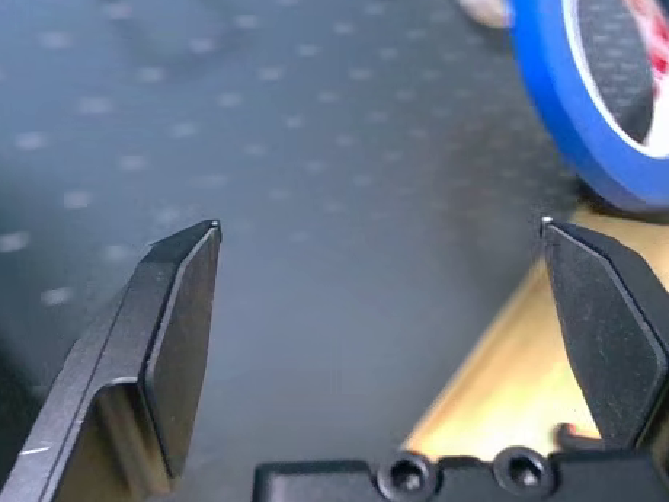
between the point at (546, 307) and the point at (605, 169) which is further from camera the point at (546, 307)
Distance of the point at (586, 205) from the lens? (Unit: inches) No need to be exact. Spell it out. nineteen inches
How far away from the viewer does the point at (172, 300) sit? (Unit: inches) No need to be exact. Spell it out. four inches
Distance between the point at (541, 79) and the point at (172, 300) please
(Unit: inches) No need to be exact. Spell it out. eight inches
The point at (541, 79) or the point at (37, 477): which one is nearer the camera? the point at (37, 477)
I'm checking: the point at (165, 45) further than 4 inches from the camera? yes
